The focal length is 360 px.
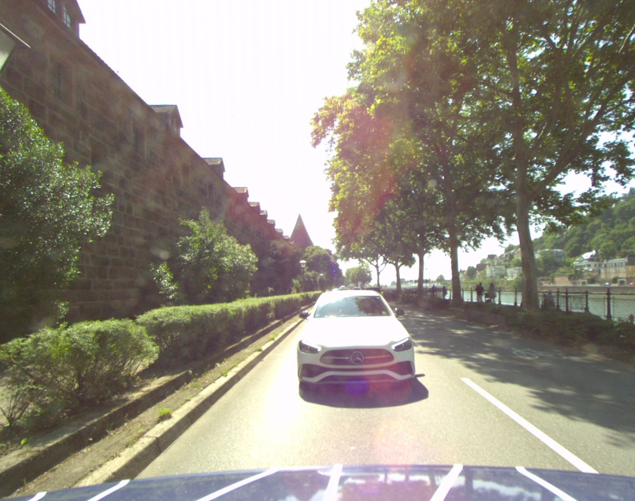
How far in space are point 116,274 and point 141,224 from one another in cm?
269

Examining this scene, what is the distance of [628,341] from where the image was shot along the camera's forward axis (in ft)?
22.1

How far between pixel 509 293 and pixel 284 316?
18.9 meters

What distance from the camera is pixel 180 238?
17172mm

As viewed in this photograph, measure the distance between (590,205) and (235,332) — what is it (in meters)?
22.7

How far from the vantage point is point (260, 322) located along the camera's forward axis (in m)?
10.9

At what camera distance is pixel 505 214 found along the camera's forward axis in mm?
31330

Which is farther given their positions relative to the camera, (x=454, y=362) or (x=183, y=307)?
(x=183, y=307)

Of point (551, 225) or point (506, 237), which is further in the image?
point (506, 237)

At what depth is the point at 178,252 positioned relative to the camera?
49.8 ft

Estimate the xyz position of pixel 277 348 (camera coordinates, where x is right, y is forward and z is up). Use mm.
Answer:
(-1047, 9452, -2657)

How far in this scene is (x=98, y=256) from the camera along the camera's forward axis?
12.2 m

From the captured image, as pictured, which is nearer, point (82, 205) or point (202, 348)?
point (202, 348)

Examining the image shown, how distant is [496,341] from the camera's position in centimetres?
1023

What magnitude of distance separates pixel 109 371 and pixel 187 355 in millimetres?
2159

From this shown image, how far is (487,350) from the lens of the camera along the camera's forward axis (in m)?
8.72

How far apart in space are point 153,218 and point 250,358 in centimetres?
1073

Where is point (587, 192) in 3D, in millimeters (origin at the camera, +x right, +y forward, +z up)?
(16280, 20871, 3435)

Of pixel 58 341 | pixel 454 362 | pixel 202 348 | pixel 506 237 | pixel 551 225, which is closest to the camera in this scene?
pixel 58 341

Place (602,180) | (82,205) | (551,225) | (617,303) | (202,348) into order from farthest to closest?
(551,225) → (602,180) → (617,303) → (82,205) → (202,348)

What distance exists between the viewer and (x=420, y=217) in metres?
33.1

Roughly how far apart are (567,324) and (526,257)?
6.63 m

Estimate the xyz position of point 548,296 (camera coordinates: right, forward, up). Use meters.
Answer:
(13.24, 19.31, -2.62)
